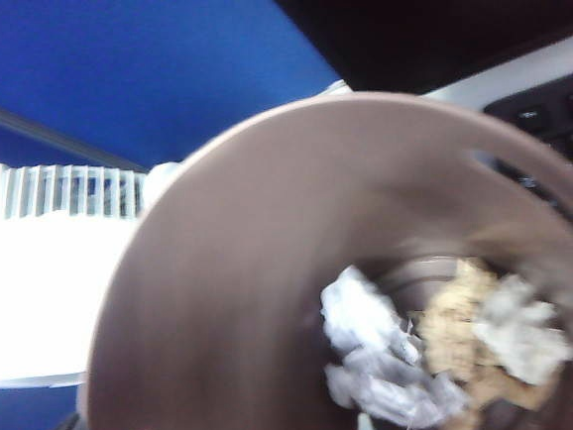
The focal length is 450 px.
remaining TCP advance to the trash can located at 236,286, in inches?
6.0 inches
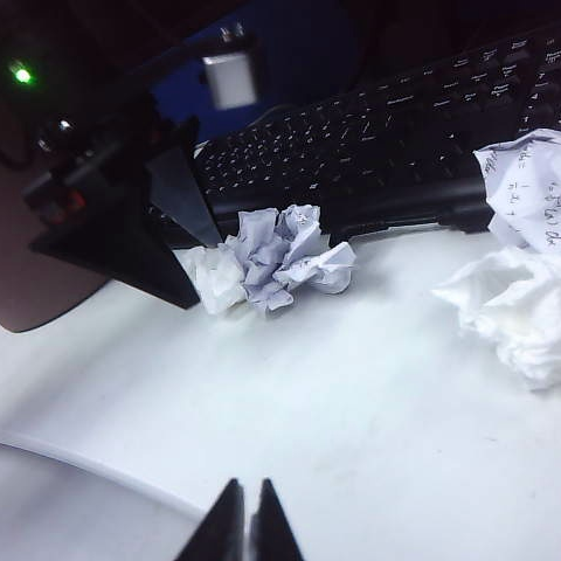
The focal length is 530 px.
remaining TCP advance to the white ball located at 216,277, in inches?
7.9 inches
